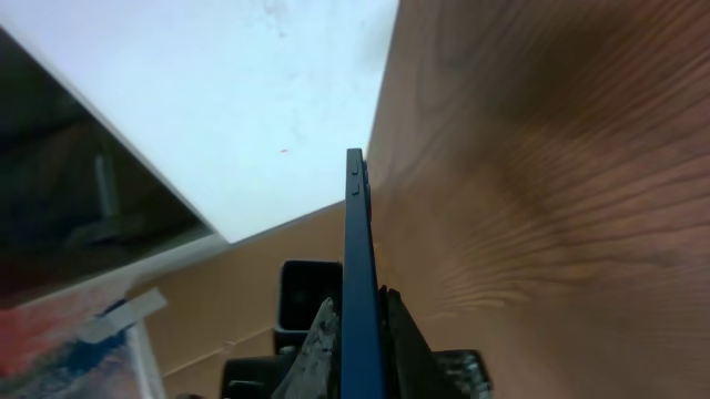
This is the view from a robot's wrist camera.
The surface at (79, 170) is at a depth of 0.958 meters.
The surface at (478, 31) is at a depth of 0.311 meters.
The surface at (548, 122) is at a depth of 0.274 meters.
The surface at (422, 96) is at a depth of 0.448 meters.
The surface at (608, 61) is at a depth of 0.215 meters.
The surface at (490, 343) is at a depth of 0.516 meters.
